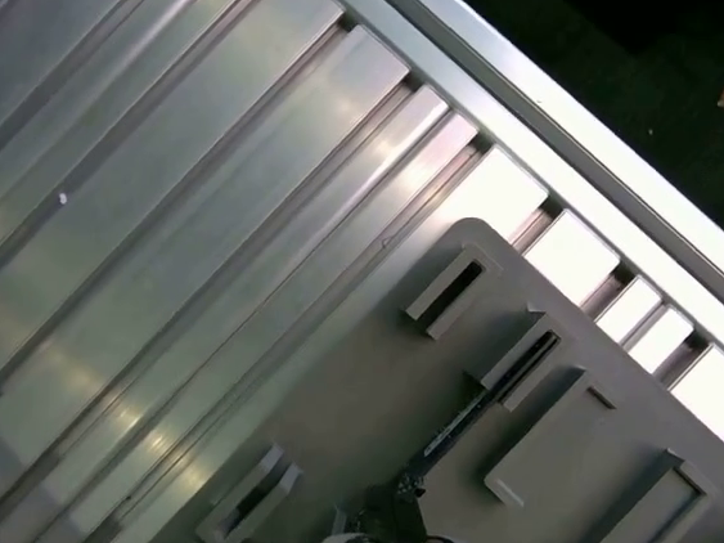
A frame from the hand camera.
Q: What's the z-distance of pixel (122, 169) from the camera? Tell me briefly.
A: 21.3cm or so.
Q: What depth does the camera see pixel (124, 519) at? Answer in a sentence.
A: The camera is 20.8cm from pixel (124, 519).
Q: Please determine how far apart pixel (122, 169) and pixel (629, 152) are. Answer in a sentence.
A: That's roughly 21.2cm.
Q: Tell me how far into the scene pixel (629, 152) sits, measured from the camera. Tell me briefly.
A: About 21.4cm from the camera.
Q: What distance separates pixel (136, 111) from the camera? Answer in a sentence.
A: It's roughly 21.3cm from the lens.
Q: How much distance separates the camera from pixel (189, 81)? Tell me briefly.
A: Roughly 21.4cm.
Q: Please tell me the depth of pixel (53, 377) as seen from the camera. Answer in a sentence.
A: The depth is 21.0cm.
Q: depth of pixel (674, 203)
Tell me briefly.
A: Around 21.3cm.
